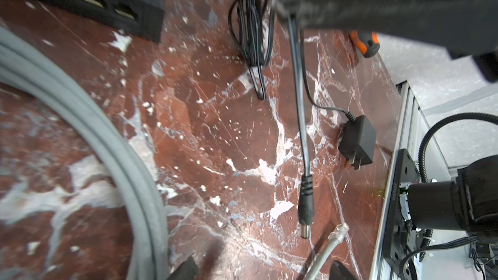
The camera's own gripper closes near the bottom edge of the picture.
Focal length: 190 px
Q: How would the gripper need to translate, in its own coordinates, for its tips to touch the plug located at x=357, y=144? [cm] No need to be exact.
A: right 12 cm; up 1 cm; forward 15 cm
